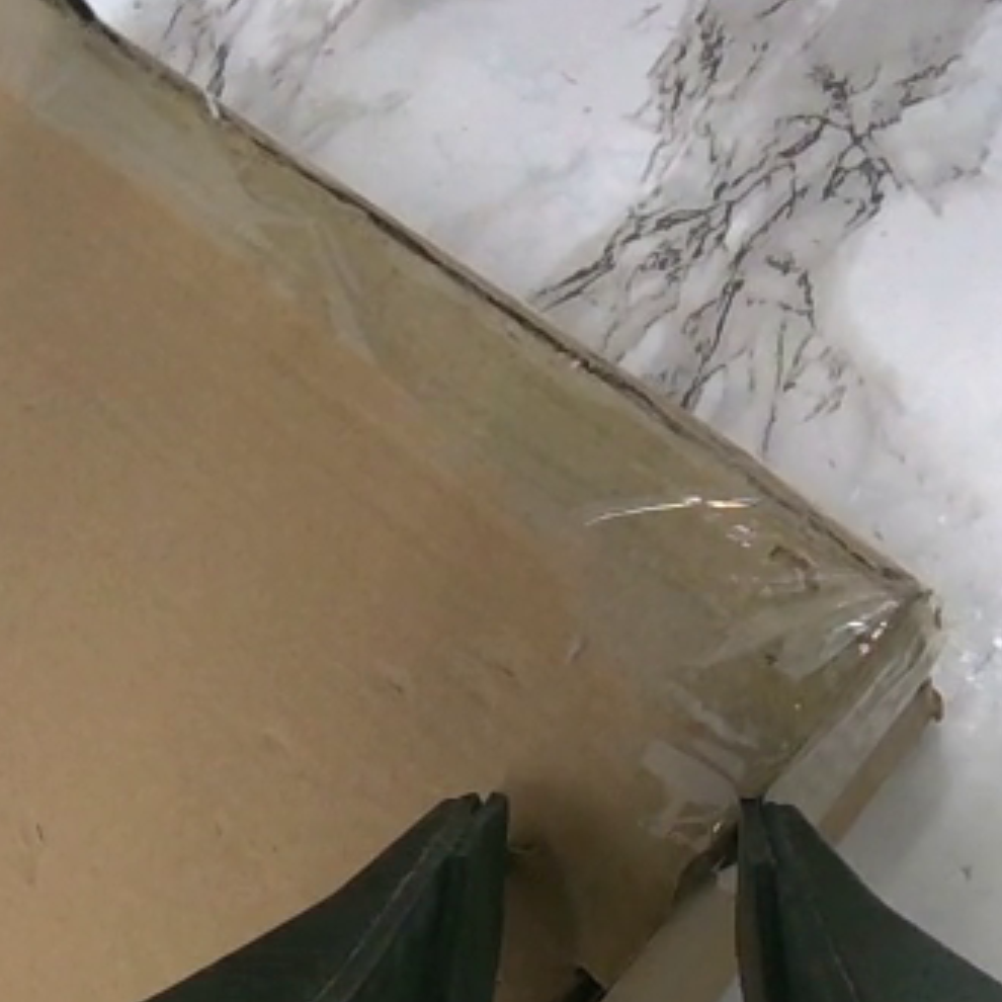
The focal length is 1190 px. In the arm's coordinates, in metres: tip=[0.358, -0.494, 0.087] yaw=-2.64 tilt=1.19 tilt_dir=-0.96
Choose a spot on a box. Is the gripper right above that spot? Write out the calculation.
Box: at (159, 529)
Spot straight below the gripper: (618, 830)
Gap right in the image ≈ -0.070 m
Gap up in the image ≈ 0.047 m
Image right, in the arm's axes = (cos(yaw), sin(yaw)) = (cos(-2.64), sin(-2.64)) = (-0.877, -0.481)
Image up, in the arm's axes = (-sin(yaw), cos(yaw)) = (0.481, -0.877)
Move = gap right * image right + gap up * image up = -0.070 * (-0.877, -0.481) + 0.047 * (0.481, -0.877) = (0.084, -0.008) m
Goal = tip + move = (0.358, -0.494) + (0.084, -0.008) = (0.442, -0.502) m
Distance to move = sqrt(0.084^2 + (-0.008)^2) = 0.084 m
Lined up (within 0.02 m)? 0.084 >= 0.02, so no
